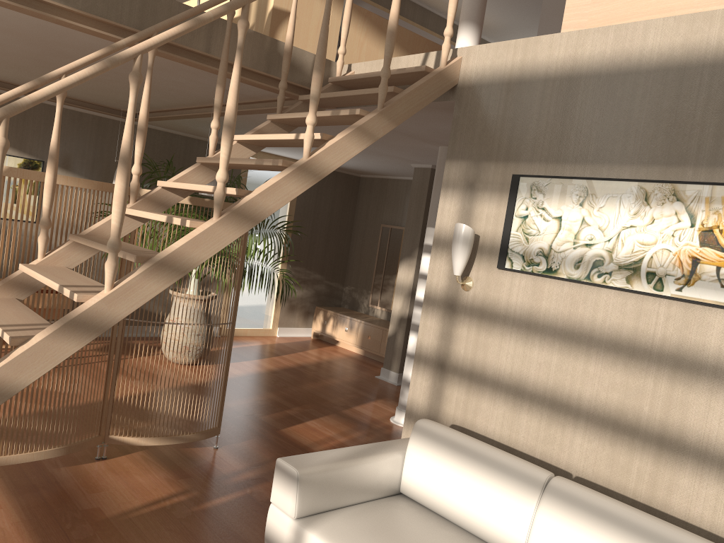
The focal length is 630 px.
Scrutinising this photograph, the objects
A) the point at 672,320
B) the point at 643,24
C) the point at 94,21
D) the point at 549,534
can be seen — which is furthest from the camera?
the point at 94,21

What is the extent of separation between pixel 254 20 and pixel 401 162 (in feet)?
7.47

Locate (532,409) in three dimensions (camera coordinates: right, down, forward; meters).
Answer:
(0.83, 0.67, 3.05)

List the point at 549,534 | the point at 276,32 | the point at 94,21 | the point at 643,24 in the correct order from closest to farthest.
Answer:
the point at 549,534
the point at 643,24
the point at 94,21
the point at 276,32

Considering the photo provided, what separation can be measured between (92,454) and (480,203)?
9.03ft

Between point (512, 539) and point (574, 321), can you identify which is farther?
point (574, 321)

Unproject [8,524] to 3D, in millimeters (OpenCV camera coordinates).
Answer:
(-1638, 1173, 2902)

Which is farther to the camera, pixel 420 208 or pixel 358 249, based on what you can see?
pixel 358 249

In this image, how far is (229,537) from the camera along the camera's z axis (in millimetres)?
3092

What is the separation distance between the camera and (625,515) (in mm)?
2265

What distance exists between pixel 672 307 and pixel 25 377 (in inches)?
99.8

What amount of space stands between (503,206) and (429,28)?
7205 millimetres

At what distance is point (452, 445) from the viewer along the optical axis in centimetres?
284

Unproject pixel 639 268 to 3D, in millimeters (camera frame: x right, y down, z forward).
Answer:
(1195, -14, 2700)

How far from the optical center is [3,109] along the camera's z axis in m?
2.11

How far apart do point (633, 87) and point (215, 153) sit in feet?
7.38

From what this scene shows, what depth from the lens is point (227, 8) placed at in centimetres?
257

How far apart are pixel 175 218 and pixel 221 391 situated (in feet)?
5.77

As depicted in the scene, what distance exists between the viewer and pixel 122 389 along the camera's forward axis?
17.0 feet

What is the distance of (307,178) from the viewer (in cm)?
295

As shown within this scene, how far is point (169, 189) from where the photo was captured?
348cm

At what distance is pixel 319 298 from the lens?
29.4ft

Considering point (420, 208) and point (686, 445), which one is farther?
point (420, 208)
